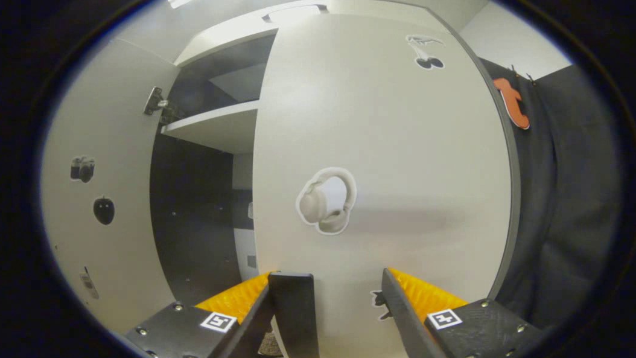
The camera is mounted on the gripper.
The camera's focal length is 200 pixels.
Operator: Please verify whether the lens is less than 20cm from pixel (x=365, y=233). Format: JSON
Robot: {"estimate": true}
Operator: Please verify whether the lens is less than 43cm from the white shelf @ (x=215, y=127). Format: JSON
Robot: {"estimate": true}
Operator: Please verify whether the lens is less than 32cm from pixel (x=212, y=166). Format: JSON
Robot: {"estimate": false}
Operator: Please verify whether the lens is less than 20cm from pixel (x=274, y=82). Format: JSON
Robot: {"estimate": true}
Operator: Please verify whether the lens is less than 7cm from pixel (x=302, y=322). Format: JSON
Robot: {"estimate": false}
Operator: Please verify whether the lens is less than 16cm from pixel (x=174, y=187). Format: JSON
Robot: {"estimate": false}
